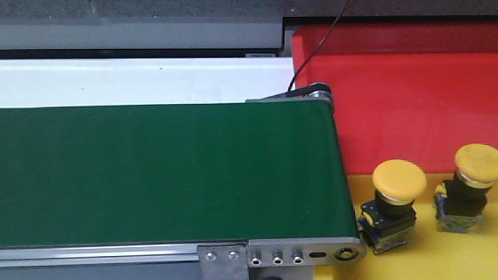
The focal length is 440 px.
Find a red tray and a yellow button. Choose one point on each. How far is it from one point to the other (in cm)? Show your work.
Red tray: pixel (424, 89), depth ≈ 51.0 cm
Yellow button: pixel (398, 180), depth ≈ 31.5 cm
Gap across the image ≈ 14.4 cm
Depth gap = 51.0 − 31.5 = 19.5 cm
Total distance = √(gap across the image² + depth gap²) = √(14.4² + 19.5²) = 24.2 cm
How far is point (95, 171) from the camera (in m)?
0.337
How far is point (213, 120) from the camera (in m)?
0.373
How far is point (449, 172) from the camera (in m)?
0.382
